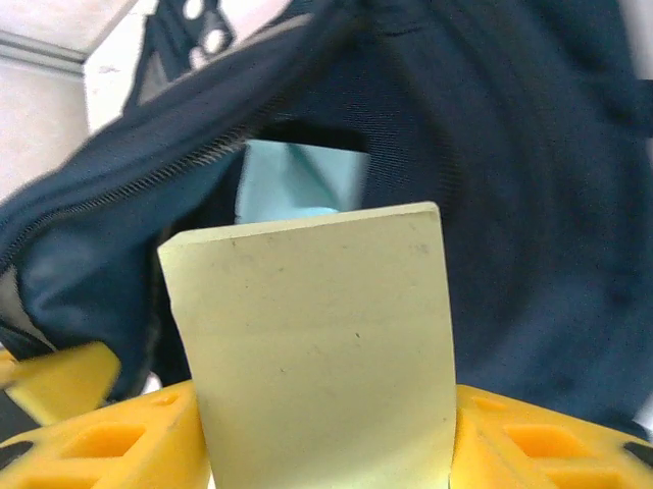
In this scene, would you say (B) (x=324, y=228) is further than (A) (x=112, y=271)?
No

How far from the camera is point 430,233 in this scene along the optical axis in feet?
0.23

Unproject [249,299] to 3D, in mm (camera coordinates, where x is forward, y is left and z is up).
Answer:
(73, 14, -9)

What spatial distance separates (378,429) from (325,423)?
10 mm

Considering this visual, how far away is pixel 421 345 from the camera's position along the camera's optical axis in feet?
0.24

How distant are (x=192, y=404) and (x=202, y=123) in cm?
7.5

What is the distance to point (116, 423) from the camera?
0.07 metres

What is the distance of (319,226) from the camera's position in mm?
70

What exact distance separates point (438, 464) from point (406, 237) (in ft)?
0.15

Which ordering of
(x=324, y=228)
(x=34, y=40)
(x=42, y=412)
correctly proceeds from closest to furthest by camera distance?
(x=324, y=228) < (x=42, y=412) < (x=34, y=40)

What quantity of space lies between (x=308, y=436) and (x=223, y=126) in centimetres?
8.4

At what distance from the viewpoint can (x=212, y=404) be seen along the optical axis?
3.00 inches

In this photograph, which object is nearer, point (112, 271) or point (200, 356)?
point (200, 356)

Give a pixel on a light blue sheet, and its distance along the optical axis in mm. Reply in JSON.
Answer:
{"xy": [292, 179], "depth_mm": 195}

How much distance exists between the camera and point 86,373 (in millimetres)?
165

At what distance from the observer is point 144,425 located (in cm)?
7.0

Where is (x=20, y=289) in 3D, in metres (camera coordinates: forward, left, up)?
(0.144, 0.110, -0.015)

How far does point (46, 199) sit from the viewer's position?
0.395ft
